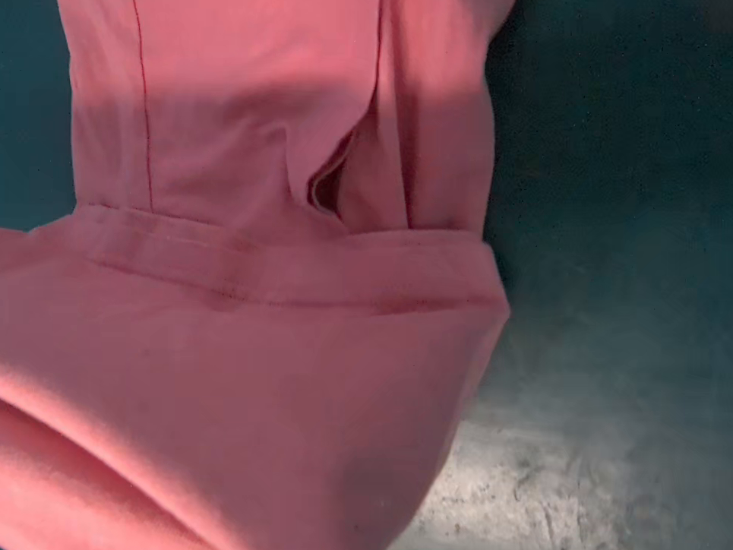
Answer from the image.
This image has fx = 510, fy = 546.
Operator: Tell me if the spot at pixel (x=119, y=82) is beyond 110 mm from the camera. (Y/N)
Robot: Y.
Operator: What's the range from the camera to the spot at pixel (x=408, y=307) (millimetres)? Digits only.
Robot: 206
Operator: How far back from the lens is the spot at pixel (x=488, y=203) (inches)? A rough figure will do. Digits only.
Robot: 8
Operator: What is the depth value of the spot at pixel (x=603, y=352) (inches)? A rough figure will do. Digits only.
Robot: 8
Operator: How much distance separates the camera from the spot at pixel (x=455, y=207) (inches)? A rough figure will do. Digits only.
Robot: 8
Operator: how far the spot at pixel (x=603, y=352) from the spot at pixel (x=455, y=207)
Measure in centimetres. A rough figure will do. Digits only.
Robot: 8
